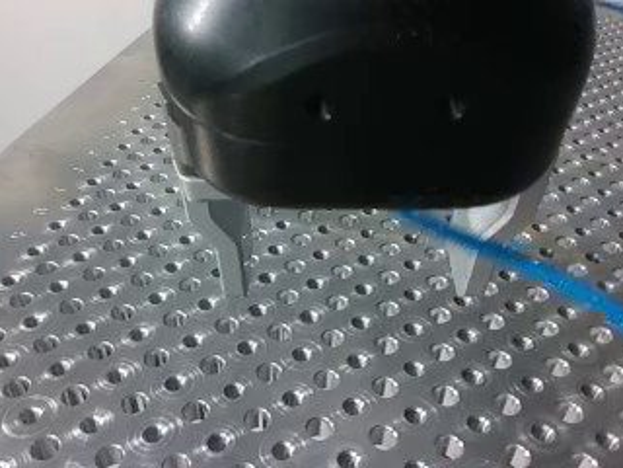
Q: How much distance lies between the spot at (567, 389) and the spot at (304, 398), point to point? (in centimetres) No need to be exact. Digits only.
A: 9
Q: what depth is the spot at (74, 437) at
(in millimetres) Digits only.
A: 178
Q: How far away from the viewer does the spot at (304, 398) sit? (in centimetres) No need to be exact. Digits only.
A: 19
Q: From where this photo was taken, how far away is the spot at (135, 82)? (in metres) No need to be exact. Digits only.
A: 0.41
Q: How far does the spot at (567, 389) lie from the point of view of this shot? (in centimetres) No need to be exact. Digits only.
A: 20
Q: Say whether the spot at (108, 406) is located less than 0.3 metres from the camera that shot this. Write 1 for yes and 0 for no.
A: 1
